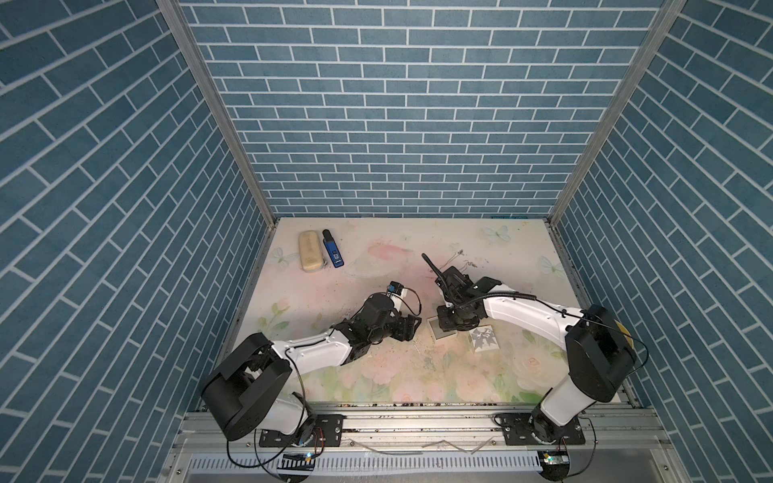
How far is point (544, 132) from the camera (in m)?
0.978
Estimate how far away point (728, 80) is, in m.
0.603
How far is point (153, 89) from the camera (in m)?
0.682
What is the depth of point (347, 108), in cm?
91.7
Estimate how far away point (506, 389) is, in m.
0.824
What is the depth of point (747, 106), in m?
0.573
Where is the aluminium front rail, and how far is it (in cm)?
(385, 442), 74.4 cm
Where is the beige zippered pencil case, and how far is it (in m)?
(311, 253), 1.076 m
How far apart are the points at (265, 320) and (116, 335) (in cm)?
39.3
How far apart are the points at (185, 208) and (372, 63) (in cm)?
63.1
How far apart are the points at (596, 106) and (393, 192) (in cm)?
72.1
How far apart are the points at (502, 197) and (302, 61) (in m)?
0.840
